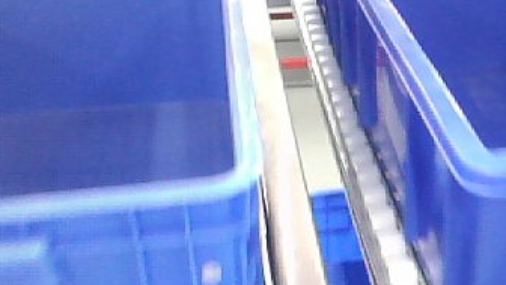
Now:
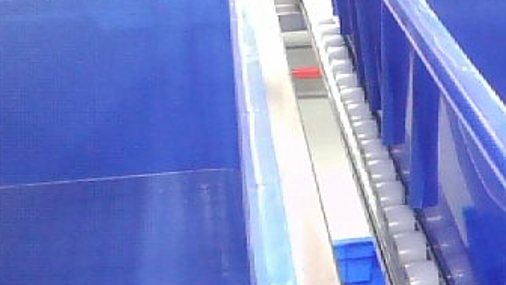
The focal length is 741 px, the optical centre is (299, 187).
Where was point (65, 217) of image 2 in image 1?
[94, 133]
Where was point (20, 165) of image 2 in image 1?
[58, 95]
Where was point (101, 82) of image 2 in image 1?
[122, 28]
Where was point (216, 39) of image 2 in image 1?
out of view
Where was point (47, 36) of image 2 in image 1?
out of view
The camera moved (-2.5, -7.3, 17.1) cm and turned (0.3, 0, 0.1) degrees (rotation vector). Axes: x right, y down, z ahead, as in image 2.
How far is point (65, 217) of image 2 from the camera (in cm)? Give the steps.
In image 1: (94, 133)
Lens distortion: small
Without the rotation = (94, 133) rotated by (-0.3, 0, -0.1) degrees = (94, 137)
Shift in y = 137 - 217 = -80 px
Pixels from centre = 137 - 187 = -50 px
Depth = (focal length * move down - pixels from centre * move ahead) / shift = (741 * (-7.3) - (-50) * 17.1) / (-80) = (-5409.3 - (-855)) / (-80) = -4554.3 / (-80) = 56.9 cm
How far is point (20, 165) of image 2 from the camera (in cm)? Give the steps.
In image 1: (58, 95)
Lens distortion: small
Without the rotation = (58, 95) rotated by (-0.3, 0, -0.1) degrees = (58, 99)
Shift in y = 99 - 165 = -66 px
Pixels from centre = 99 - 187 = -88 px
Depth = (focal length * move down - pixels from centre * move ahead) / shift = (741 * (-7.3) - (-88) * 17.1) / (-66) = (-5409.3 - (-1504.8)) / (-66) = -3904.5 / (-66) = 59.2 cm
